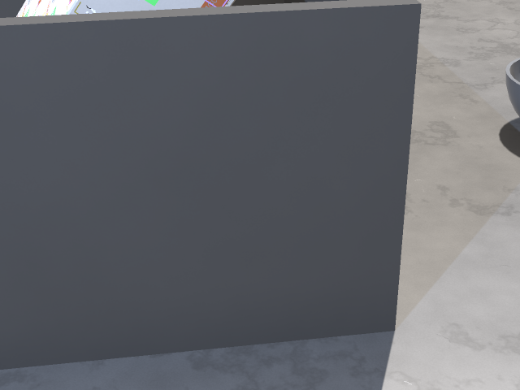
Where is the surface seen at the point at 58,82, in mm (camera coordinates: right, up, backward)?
(-82, 46, -305)

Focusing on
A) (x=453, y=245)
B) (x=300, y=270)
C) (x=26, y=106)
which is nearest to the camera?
(x=26, y=106)

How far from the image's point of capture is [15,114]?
308 millimetres

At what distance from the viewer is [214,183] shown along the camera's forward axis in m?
0.335

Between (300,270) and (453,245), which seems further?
(453,245)

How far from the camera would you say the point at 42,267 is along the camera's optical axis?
344 mm

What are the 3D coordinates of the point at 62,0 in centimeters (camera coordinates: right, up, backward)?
(-9.6, 9.5, -36.2)

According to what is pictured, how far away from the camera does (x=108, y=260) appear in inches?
13.64

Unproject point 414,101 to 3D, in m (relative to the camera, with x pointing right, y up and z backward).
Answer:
(0.142, 0.086, -0.682)

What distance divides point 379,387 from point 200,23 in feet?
0.611

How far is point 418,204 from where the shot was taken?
0.508 meters

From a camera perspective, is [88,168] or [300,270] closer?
[88,168]

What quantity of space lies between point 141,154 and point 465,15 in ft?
2.378

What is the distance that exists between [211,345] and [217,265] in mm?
48

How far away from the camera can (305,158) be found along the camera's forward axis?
335 millimetres

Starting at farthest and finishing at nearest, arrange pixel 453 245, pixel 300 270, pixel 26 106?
pixel 453 245 > pixel 300 270 > pixel 26 106

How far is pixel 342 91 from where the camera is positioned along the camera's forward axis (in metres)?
0.322

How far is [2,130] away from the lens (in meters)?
0.311

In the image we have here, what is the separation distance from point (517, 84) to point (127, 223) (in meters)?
0.358

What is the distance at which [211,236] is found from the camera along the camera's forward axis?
13.68 inches

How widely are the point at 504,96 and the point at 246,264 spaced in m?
0.423

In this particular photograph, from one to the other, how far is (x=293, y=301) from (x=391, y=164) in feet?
0.278

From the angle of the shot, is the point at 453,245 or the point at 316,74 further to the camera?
the point at 453,245
